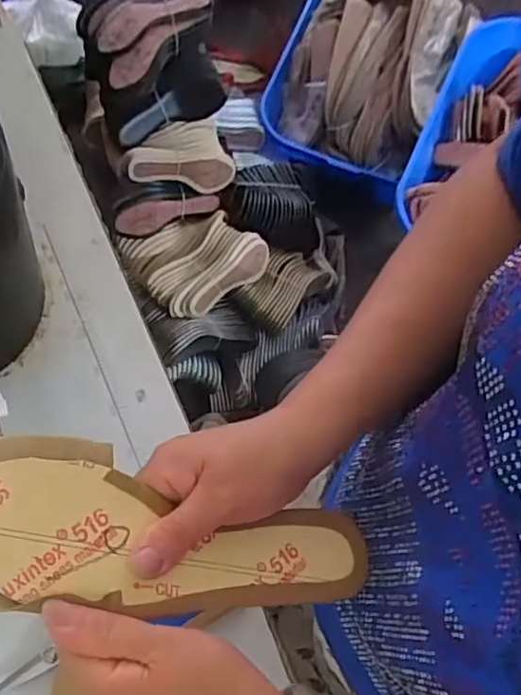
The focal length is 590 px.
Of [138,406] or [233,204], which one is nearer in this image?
[138,406]

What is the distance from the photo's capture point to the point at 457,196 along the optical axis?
414mm

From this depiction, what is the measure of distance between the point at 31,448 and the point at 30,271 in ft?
1.327

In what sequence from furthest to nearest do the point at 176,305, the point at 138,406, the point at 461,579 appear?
1. the point at 176,305
2. the point at 138,406
3. the point at 461,579

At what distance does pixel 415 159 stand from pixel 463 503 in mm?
1203

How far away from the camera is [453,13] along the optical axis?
1789mm

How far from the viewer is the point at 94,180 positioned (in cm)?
136.2

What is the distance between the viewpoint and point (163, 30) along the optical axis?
1.340 meters

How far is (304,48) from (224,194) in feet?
2.091

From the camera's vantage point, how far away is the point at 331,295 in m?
1.649

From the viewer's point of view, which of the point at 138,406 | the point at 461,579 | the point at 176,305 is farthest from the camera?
the point at 176,305

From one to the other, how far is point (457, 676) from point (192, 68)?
1.349 metres

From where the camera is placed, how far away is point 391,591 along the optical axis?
1.021 feet

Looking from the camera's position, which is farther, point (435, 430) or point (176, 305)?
point (176, 305)

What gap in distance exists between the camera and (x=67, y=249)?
2.329 feet

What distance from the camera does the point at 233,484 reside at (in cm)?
28.6

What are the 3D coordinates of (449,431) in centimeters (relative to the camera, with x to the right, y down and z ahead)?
(7.7, 4.0, 27.1)

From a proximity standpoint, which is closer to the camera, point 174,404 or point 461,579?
point 461,579

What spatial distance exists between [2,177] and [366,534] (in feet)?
1.422

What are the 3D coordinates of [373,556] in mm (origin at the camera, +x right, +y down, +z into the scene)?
(63, 122, 337)

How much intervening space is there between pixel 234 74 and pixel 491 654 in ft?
6.727

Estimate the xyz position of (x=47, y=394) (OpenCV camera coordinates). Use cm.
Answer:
(-22.9, 5.2, 61.3)

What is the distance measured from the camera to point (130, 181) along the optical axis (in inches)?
52.65
